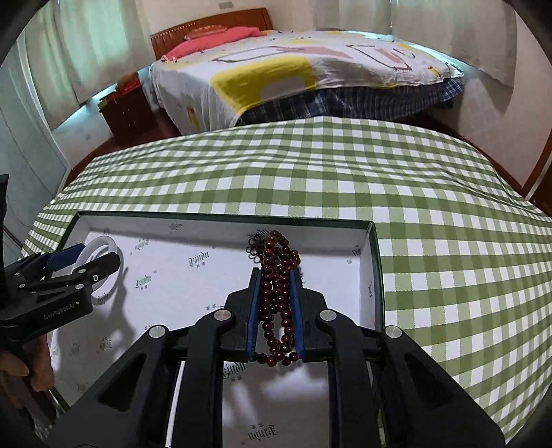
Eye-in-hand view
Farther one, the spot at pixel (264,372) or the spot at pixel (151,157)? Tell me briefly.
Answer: The spot at pixel (151,157) is further away.
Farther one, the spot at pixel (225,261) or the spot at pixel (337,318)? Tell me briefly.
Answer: The spot at pixel (225,261) is further away.
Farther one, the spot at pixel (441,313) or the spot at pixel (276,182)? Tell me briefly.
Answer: The spot at pixel (276,182) is further away.
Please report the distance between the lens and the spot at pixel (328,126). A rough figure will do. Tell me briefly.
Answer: 285 mm.
